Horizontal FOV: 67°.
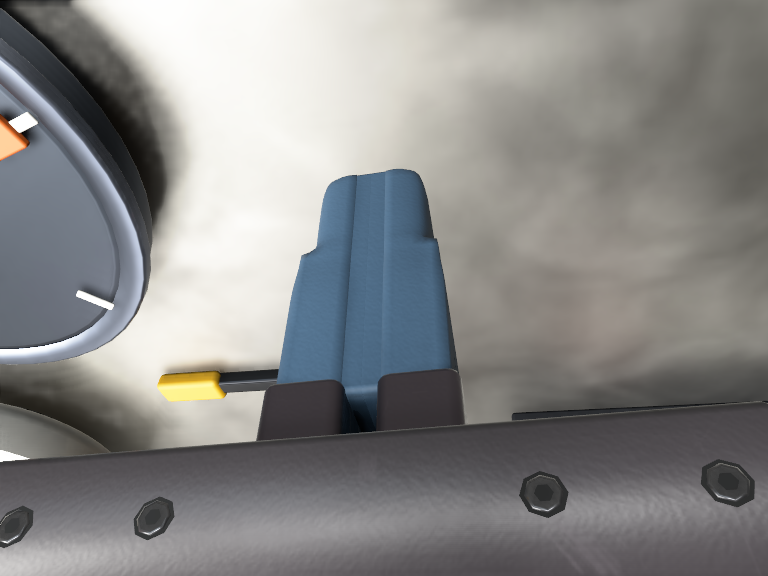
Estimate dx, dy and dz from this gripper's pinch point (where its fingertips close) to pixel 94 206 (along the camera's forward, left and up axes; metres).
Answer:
(0.064, 0.098, 0.017)

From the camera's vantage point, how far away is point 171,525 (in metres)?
0.065

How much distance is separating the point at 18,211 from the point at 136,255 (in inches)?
1.58

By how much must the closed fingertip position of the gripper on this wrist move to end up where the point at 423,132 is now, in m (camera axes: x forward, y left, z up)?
(0.064, -0.012, 0.041)

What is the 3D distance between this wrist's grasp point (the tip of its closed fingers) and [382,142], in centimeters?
7.8

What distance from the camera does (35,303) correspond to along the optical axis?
23.6 cm

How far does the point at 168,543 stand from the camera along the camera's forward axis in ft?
0.209

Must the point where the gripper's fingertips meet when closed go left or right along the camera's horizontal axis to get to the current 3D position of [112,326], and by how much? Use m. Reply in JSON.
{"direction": "left", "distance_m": 0.113}

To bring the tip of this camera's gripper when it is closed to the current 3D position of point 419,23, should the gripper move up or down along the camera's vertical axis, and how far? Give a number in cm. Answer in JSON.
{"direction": "up", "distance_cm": 6.6}

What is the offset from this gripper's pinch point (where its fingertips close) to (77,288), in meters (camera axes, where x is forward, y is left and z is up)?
(0.097, 0.120, -0.011)

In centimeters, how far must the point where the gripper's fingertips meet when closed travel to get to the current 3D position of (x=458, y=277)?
11.8

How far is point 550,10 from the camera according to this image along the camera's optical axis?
164 millimetres

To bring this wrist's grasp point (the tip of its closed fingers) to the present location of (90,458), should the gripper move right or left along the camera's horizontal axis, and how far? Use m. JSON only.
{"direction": "left", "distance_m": 0.038}

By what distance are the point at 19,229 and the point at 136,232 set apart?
0.144 ft

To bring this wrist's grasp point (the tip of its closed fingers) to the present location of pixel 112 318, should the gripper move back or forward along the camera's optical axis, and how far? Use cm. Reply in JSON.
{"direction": "forward", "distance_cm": 10.7}

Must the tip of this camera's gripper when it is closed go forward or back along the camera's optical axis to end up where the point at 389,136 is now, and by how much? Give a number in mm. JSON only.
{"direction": "forward", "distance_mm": 66}

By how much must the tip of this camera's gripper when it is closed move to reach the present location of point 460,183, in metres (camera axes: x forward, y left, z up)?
(0.078, -0.027, 0.027)

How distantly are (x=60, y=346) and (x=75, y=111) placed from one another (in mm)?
125

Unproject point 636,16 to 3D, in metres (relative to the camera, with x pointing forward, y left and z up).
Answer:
(0.163, -0.071, 0.076)

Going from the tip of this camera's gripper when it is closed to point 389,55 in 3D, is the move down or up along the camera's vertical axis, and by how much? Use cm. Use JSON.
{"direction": "up", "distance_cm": 5.9}
